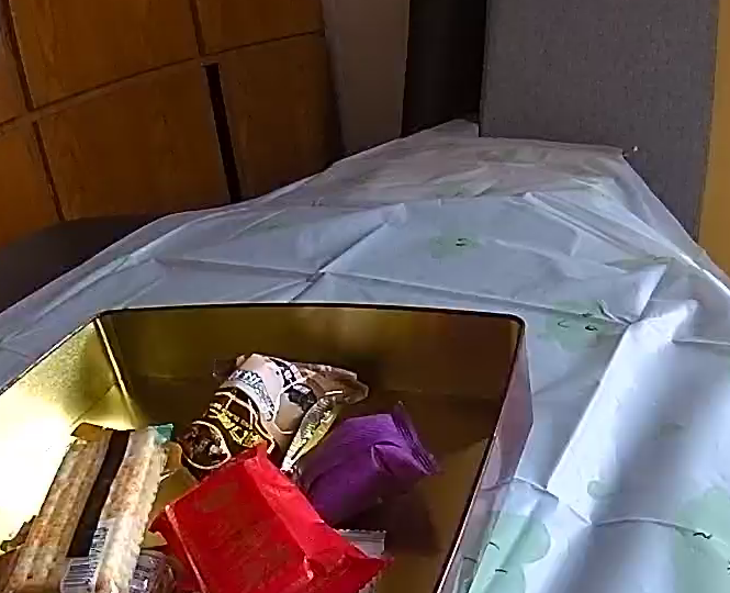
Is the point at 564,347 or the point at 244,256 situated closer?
the point at 564,347

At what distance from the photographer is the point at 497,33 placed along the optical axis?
1.04 meters

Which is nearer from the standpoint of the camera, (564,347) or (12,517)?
(12,517)

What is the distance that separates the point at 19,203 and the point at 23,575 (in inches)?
34.58

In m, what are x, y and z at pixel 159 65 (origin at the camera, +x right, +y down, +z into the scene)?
(-0.358, -0.436, 1.136)

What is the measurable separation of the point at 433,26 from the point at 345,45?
1.284 feet

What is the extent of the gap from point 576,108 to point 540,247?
0.54 metres

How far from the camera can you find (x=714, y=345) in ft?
1.23

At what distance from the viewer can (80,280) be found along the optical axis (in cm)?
62.7

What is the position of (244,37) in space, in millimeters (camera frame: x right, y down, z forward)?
(-238, -539, 1293)

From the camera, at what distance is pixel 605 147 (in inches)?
36.14

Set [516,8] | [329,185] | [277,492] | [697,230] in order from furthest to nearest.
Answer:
[516,8], [697,230], [329,185], [277,492]

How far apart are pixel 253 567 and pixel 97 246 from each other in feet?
2.06

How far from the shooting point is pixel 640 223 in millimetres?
601

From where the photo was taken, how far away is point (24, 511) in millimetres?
321

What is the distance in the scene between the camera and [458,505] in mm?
278

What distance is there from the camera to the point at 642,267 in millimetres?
488

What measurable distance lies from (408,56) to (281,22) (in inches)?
12.77

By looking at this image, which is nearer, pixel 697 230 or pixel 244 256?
pixel 244 256

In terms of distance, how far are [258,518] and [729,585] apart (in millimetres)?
184

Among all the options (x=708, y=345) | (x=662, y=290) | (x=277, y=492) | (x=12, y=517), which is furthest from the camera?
(x=662, y=290)

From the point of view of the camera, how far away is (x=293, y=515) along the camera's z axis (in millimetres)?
230

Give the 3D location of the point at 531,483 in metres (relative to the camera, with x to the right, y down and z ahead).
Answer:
(0.074, 0.081, 0.283)
